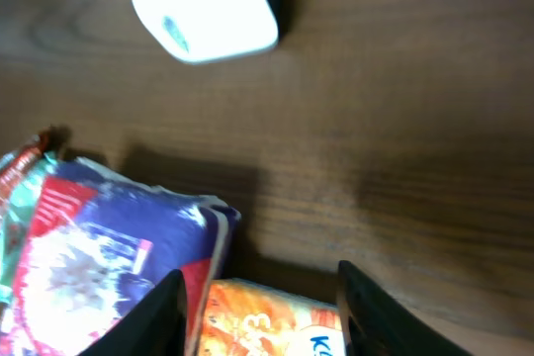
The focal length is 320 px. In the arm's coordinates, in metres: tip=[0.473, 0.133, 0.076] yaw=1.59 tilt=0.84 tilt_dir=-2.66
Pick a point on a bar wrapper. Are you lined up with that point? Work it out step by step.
Bar wrapper: pixel (263, 321)
Spot straight below the gripper: (324, 287)
Offset right in the image ≈ -0.020 m
Offset up in the image ≈ -0.014 m
Image right, in the arm's axes = (cos(yaw), sin(yaw)) = (cos(1.59), sin(1.59)) = (-0.019, 1.000)
Image up, in the arm's axes = (-sin(yaw), cos(yaw)) = (-1.000, -0.019)
Move = offset right × image right + offset up × image up = -0.020 × (-0.019, 1.000) + (-0.014) × (-1.000, -0.019) = (0.014, -0.020) m
Goal = tip + move = (0.473, 0.133) + (0.014, -0.020) = (0.487, 0.113) m
Length of the move = √(0.014² + (-0.020)²) = 0.024 m
Lined up (within 0.02 m)? 0.024 ≥ 0.02, so no
